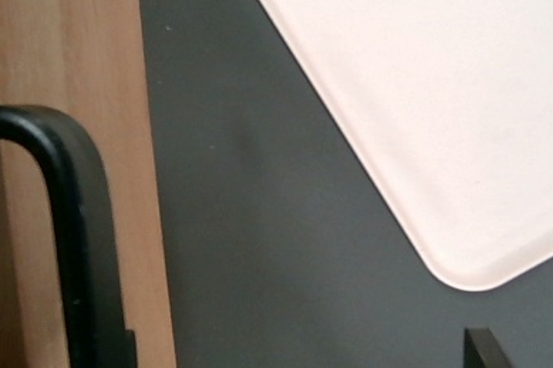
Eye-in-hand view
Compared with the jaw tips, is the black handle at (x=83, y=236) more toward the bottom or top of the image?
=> Top
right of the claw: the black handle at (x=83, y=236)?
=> No
